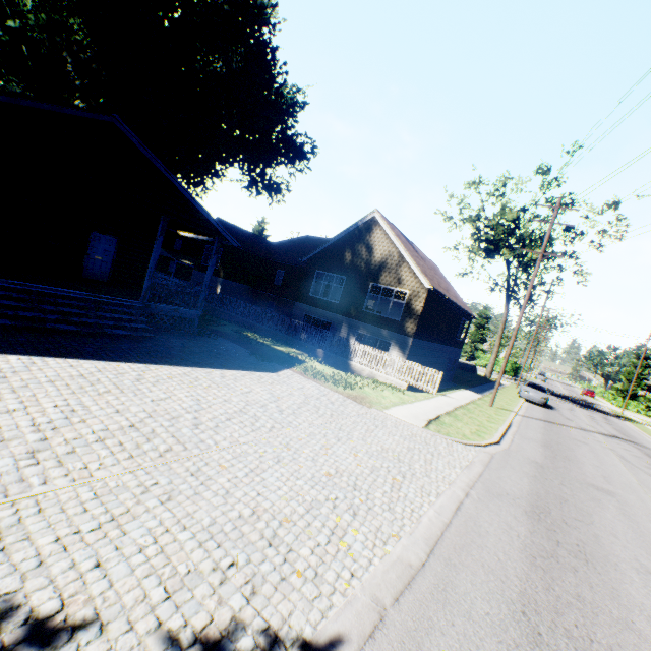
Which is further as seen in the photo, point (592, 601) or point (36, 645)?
point (592, 601)

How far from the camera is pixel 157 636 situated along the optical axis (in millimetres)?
2670

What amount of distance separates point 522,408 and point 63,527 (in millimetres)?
25084

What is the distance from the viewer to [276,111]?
32594mm

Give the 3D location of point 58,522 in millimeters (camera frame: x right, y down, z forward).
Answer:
(-2828, 2085, 3447)

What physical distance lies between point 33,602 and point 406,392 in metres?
14.9

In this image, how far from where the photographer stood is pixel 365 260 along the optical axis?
23297 mm

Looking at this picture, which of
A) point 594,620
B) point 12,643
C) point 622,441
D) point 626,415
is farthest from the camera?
point 626,415

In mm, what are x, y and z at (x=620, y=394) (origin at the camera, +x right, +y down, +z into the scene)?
(55263, 12841, 60875)

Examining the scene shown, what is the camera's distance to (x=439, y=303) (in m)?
23.3

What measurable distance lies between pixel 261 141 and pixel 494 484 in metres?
35.4

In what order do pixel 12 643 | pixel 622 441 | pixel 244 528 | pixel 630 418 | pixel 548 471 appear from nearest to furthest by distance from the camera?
pixel 12 643 → pixel 244 528 → pixel 548 471 → pixel 622 441 → pixel 630 418

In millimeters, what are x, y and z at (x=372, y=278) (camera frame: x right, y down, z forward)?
(3317, -3317, 22828)

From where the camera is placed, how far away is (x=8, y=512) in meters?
3.42

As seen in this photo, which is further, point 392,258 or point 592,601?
point 392,258

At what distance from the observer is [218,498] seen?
14.7 feet

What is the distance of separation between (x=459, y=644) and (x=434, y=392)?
14551 millimetres

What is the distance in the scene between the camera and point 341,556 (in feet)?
13.5

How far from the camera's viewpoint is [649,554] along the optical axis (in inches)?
261

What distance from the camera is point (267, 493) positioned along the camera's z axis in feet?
16.1

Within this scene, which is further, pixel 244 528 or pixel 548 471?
pixel 548 471

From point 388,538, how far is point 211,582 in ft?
8.43

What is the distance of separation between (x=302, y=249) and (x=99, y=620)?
35.3m
